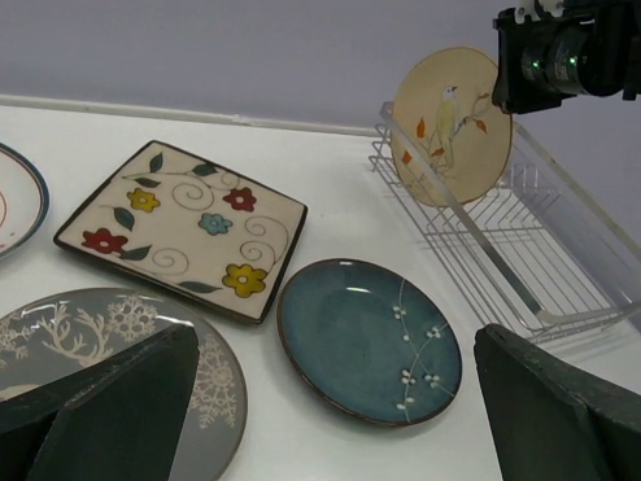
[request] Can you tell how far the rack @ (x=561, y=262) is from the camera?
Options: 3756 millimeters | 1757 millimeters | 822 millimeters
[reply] 822 millimeters
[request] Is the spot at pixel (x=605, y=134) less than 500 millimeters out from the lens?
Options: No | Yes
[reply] No
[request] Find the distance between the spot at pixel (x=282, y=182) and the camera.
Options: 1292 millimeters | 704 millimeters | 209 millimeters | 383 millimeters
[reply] 704 millimeters
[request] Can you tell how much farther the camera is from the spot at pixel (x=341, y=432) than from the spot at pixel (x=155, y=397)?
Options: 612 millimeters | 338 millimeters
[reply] 338 millimeters
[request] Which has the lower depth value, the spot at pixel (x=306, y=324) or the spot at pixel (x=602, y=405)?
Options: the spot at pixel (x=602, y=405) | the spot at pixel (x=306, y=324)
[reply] the spot at pixel (x=602, y=405)
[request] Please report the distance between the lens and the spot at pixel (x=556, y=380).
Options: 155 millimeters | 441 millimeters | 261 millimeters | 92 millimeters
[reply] 92 millimeters
